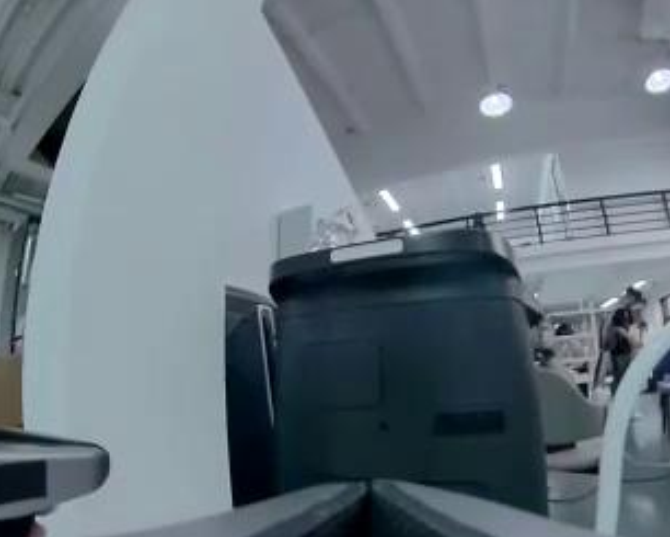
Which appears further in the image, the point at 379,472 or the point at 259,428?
the point at 259,428

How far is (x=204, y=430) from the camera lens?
1.424ft

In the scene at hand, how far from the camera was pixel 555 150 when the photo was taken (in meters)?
4.826

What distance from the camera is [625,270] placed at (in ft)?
14.087

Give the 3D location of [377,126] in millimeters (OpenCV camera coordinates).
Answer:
(724, -2580, 5787)

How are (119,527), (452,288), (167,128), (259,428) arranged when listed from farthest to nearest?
1. (259,428)
2. (452,288)
3. (167,128)
4. (119,527)

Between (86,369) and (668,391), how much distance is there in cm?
351.0

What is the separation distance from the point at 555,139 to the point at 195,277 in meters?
6.223

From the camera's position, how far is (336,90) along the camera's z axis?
515.0 cm

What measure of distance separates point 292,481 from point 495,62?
5706 millimetres

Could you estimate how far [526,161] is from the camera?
5.128 m

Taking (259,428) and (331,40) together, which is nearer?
(259,428)

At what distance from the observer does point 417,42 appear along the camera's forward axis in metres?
4.294

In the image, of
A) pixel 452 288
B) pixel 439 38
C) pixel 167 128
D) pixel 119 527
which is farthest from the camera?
pixel 439 38

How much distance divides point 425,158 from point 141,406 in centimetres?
611.9

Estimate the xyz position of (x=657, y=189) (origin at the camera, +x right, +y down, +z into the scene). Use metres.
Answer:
(5.338, -1.542, 4.064)

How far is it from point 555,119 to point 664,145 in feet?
6.771

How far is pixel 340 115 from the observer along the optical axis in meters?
5.610

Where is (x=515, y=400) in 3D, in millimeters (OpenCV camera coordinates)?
(296, 213, 466)

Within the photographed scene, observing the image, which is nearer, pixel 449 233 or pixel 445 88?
pixel 449 233

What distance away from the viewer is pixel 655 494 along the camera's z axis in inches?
39.41

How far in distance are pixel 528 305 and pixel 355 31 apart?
5.074 m

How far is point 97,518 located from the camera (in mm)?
268
